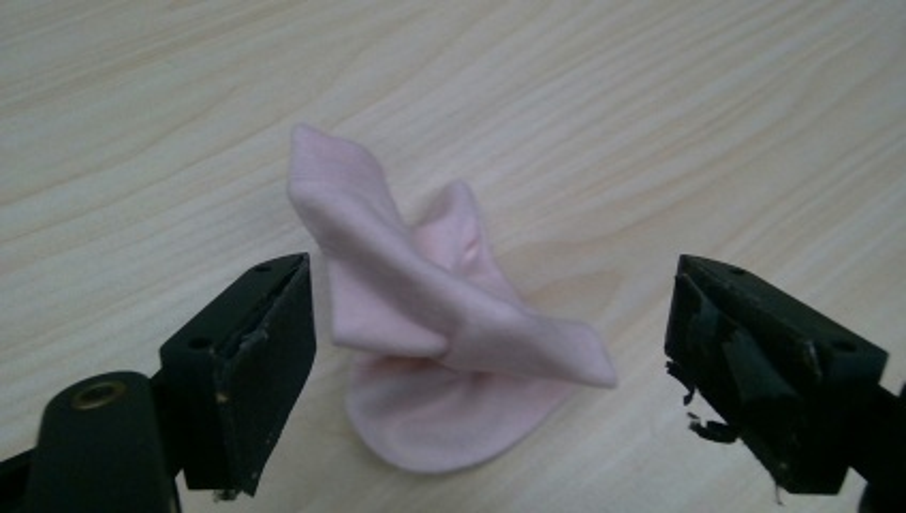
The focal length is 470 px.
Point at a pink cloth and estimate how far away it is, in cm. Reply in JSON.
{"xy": [471, 364], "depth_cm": 13.0}
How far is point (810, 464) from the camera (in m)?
0.065
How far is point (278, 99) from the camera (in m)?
0.180
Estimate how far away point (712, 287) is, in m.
0.085
